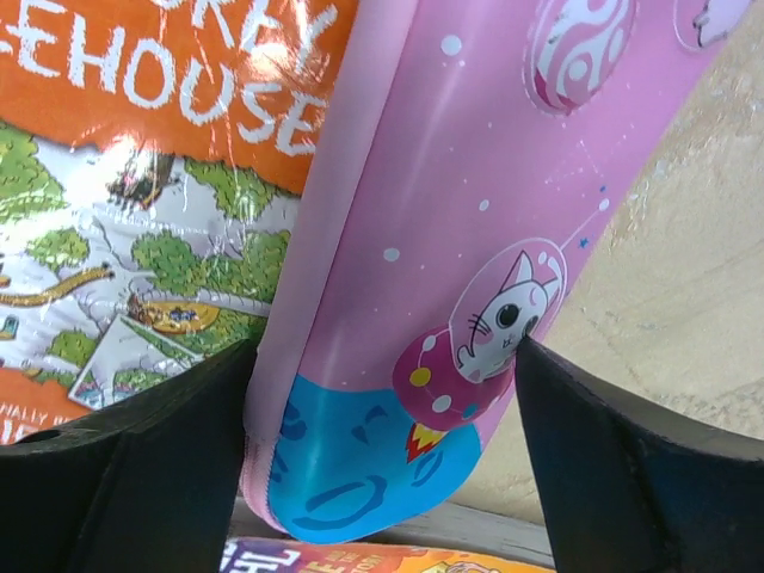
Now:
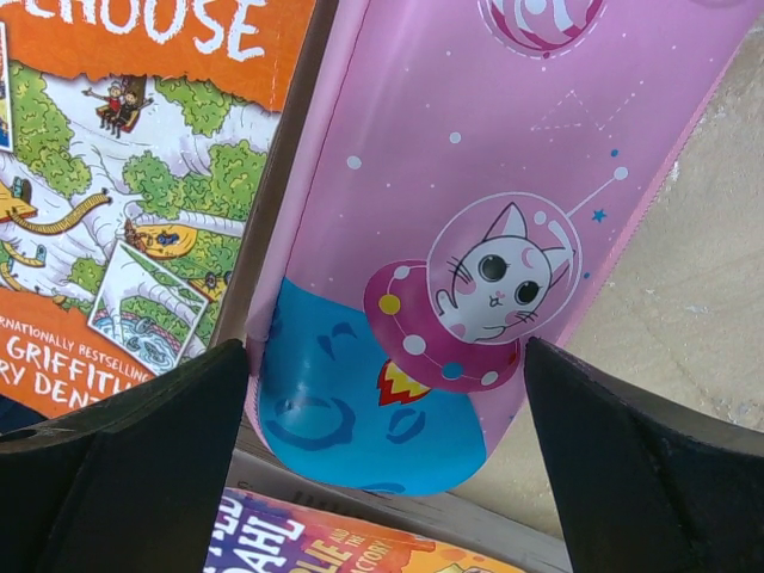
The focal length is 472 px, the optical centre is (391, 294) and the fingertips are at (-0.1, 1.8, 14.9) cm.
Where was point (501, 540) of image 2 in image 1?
[480, 533]
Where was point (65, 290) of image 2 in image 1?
[41, 363]
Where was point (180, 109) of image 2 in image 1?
[213, 192]
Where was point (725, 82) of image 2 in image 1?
[688, 137]
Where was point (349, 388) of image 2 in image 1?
[381, 461]
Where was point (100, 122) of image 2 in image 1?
[109, 196]
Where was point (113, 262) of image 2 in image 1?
[109, 336]
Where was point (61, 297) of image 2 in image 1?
[35, 370]
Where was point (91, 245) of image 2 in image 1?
[81, 318]
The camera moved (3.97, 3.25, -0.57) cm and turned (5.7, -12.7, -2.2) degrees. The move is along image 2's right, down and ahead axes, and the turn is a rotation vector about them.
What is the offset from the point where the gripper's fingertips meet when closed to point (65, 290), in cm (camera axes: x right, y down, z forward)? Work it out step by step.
In image 1: (41, 363)
Lens distortion: small
Without the rotation = (41, 363) rotated by (-5.7, 12.7, 2.2) degrees = (175, 390)
Parallax in x = 175 - 65 = 110 px
Pixels from centre = 175 - 391 = -216 px
Depth = (focal length × move right - pixels from centre × move ahead) / parallax = (472 × 3.97 - (-216) × (-0.57)) / 110 = (1873.84 - 123.12) / 110 = 1750.72 / 110 = 15.9 cm
Right of the camera ≈ -11.2 cm
Down from the camera ≈ -0.1 cm
Offset = (right, down, depth) - fingertips = (-11.2, -0.1, 15.9) - (-0.1, 1.8, 14.9) = (-11.1, -1.9, 1.0) cm
Between the fingers? no
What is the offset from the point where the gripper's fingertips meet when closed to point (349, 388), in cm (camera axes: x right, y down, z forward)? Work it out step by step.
In image 1: (381, 461)
Lens distortion: small
Without the rotation = (381, 461) rotated by (-5.7, 12.7, 2.2) degrees = (481, 521)
Parallax in y = 521 - 388 = 133 px
Pixels from centre = 521 - 294 = 227 px
Depth = (focal length × move down - pixels from centre × move ahead) / parallax = (472 × 3.25 - 227 × (-0.57)) / 133 = (1534 - (-129.39)) / 133 = 1663.39 / 133 = 12.5 cm
Right of the camera = (x - centre x) × depth / focal length = (349 - 391) × 12.5 / 472 = -1.1 cm
Down from the camera = (y - centre y) × depth / focal length = (388 - 294) × 12.5 / 472 = 2.5 cm
Offset = (right, down, depth) - fingertips = (-1.1, 2.5, 12.5) - (-0.1, 1.8, 14.9) = (-1.0, 0.7, -2.4) cm
Between the fingers? maybe
